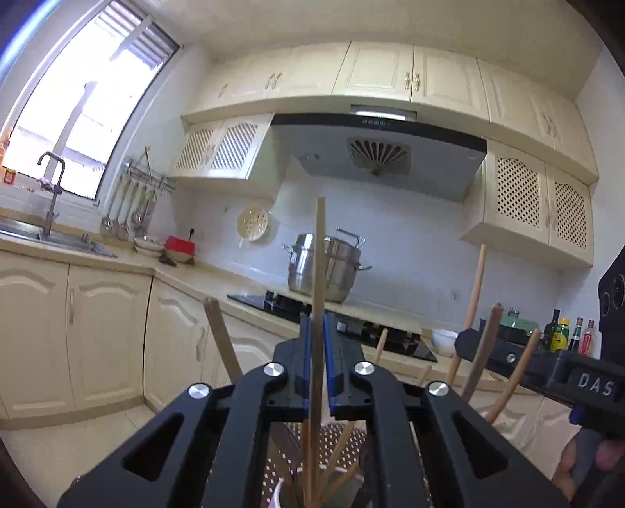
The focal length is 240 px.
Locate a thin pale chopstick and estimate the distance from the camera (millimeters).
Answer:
(318,254), 142 millimeters

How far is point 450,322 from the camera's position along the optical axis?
3.366ft

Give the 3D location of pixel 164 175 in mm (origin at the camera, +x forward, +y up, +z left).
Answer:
(1307, 571, 1001)

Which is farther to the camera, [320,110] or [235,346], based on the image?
[320,110]

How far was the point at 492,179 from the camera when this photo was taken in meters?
0.749

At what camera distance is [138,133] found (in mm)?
1016

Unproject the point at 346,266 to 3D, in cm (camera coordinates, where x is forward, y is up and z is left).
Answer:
(91.9, -2.2, -12.5)

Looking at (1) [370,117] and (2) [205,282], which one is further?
(2) [205,282]

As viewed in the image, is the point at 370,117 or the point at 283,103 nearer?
the point at 370,117

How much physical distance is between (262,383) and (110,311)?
104.1 cm

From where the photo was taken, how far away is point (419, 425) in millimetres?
53

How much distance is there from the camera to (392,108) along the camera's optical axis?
87.7 cm

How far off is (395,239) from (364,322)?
0.526 metres

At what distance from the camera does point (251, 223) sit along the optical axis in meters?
1.400

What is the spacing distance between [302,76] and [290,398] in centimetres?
138.2

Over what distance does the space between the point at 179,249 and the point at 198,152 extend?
632mm

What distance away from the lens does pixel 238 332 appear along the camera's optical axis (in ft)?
2.412

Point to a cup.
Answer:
(281, 496)

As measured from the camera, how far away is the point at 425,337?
0.965m
